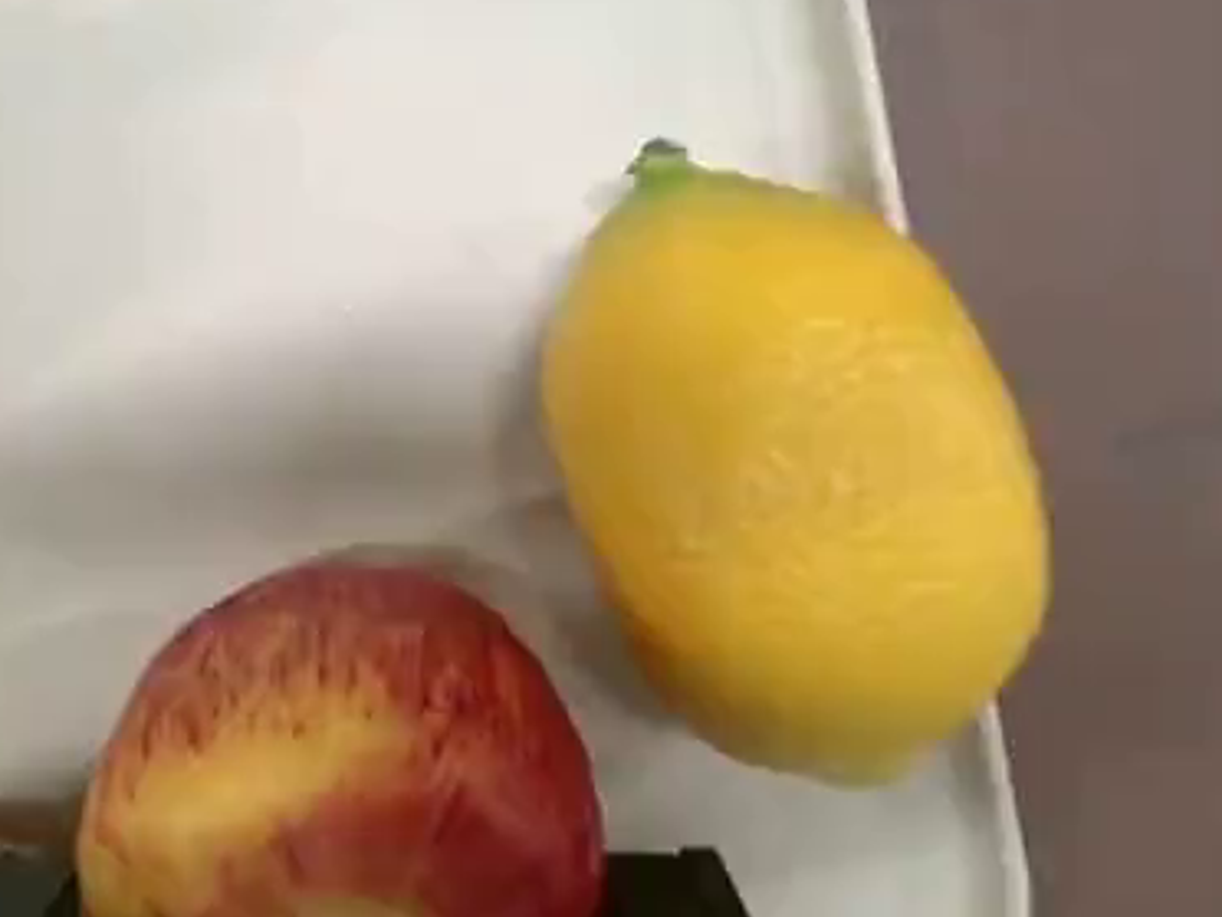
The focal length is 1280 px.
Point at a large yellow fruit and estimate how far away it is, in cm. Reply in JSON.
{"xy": [786, 428], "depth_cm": 15.1}
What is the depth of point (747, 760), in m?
0.18
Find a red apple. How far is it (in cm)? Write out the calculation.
Position in the image: (339, 846)
Opposite edges: (83, 875), (599, 875)
Size in the image = 599 − 83 = 516 px
Real size ≈ 5.3 cm
Depth = focal length × real size ÷ size in the image = 1280 × 5.3 ÷ 516 = 13.1 cm
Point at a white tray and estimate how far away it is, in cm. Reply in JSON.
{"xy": [208, 156], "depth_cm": 20.7}
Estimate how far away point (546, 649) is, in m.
0.21
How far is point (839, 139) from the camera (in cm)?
20.1
